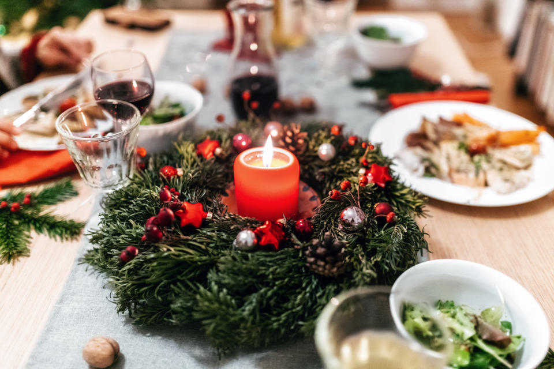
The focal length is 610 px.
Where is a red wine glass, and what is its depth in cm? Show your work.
Pixel: (123, 78)
Opposite edges: (92, 61), (153, 94)
Apparent size = sqrt((153 - 92)**2 + (94 - 61)**2) = 69 px
Real size ~ 8.8 cm
Depth = focal length * real size / apparent size = 610 * 8.8 / 69 = 77.8 cm
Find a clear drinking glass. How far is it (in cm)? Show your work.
Pixel: (101, 141)
Opposite edges: (92, 102), (113, 188)
Apparent size = sqrt((113 - 92)**2 + (188 - 102)**2) = 89 px
Real size ~ 10.6 cm
Depth = focal length * real size / apparent size = 610 * 10.6 / 89 = 72.7 cm
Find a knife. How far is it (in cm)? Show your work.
Pixel: (53, 97)
Opposite edges: (15, 126), (90, 70)
Apparent size = sqrt((90 - 15)**2 + (126 - 70)**2) = 94 px
Real size ~ 13.9 cm
Depth = focal length * real size / apparent size = 610 * 13.9 / 94 = 90.2 cm
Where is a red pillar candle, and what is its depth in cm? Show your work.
Pixel: (266, 183)
Opposite edges: (268, 137), (270, 219)
Apparent size = sqrt((270 - 268)**2 + (219 - 137)**2) = 82 px
Real size ~ 9.1 cm
Depth = focal length * real size / apparent size = 610 * 9.1 / 82 = 67.7 cm
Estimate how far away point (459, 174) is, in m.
0.789
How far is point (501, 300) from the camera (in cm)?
61.3
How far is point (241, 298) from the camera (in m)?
0.597
